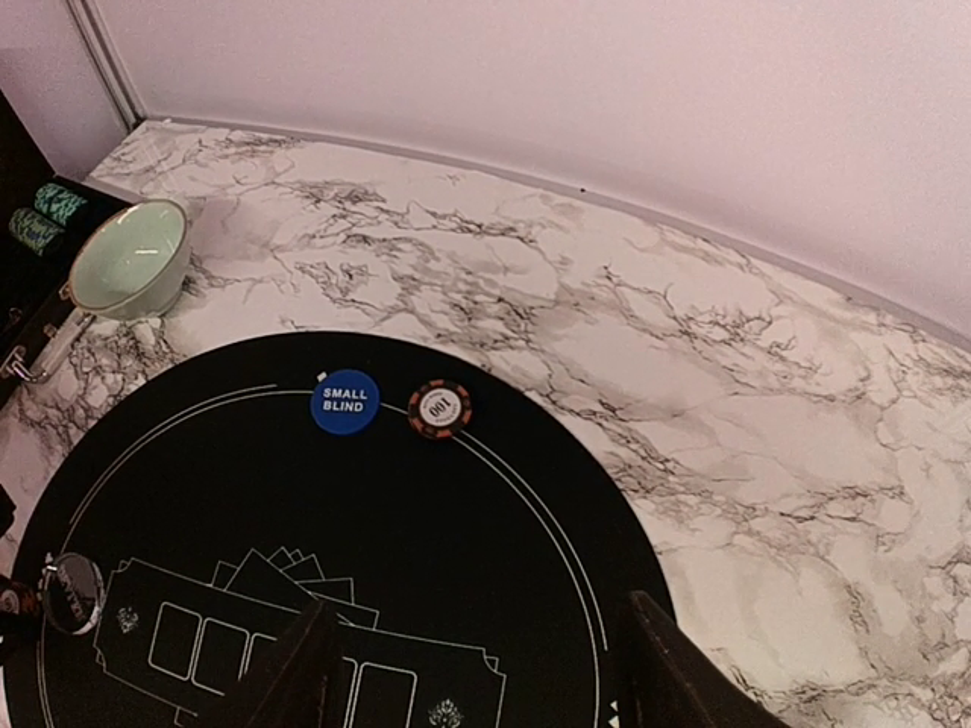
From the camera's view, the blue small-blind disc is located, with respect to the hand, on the left.
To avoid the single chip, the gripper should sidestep right.
